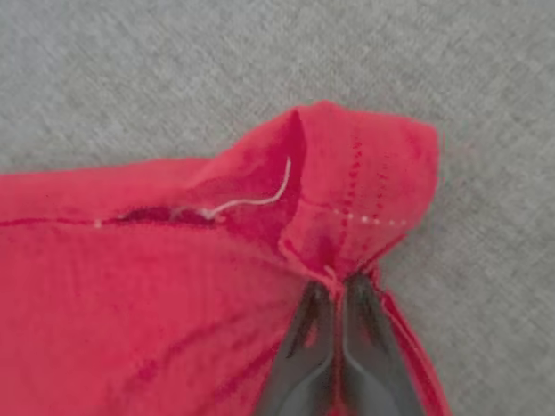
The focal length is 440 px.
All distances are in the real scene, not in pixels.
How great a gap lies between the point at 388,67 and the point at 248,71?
0.031 metres

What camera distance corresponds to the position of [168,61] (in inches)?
4.10

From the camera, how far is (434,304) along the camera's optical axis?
8.7 centimetres

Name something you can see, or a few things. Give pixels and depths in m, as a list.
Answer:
- garment (27, 338): 0.108 m

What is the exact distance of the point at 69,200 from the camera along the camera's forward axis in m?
0.107

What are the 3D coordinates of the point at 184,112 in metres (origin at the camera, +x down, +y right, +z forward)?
(-0.021, -0.021, 0.102)

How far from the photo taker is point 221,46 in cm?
10.2

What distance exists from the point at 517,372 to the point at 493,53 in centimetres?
6.7

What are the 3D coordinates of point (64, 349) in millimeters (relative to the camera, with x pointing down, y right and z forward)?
(32, -48, 106)

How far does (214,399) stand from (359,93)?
0.240 ft

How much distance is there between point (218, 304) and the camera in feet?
0.325

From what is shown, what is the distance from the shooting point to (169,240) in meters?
0.102

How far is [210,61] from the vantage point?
0.102m

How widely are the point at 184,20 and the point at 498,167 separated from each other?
7.7cm

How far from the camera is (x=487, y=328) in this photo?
3.34 inches
